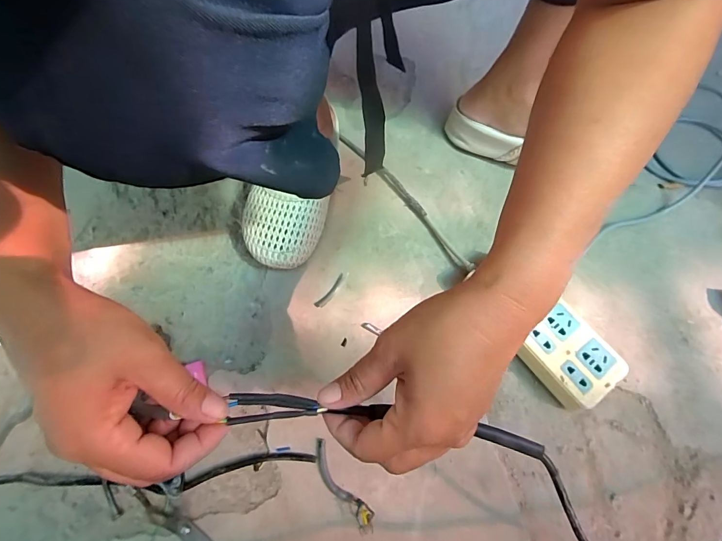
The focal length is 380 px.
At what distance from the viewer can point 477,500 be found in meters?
0.382

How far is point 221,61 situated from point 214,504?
408 millimetres

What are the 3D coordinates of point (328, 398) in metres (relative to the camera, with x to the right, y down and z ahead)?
(-0.021, 0.080, 0.237)

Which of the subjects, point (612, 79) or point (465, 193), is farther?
point (465, 193)

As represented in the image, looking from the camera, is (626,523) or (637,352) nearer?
(626,523)

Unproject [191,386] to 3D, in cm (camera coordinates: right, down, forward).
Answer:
(-10.2, 6.9, 22.6)

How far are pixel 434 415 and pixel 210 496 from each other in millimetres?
306

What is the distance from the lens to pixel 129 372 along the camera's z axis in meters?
0.202

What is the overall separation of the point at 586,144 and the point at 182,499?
0.457 m

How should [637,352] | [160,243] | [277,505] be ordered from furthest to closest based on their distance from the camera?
[160,243], [637,352], [277,505]

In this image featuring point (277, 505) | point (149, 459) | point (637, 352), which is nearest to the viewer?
point (149, 459)

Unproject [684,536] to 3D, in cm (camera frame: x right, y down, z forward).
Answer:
(32.0, 26.3, 37.5)

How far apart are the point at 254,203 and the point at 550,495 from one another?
0.467 metres

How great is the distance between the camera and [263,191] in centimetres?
47.6

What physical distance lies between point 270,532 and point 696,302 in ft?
1.863

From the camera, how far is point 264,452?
39.9cm

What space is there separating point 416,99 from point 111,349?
1.824 feet

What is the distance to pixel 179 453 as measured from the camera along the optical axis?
0.694 feet

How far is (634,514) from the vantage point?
0.384 m

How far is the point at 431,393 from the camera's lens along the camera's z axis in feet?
0.657

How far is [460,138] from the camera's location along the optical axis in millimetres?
556

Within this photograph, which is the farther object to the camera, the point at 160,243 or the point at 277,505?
the point at 160,243

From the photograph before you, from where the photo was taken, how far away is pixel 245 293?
47.7 centimetres
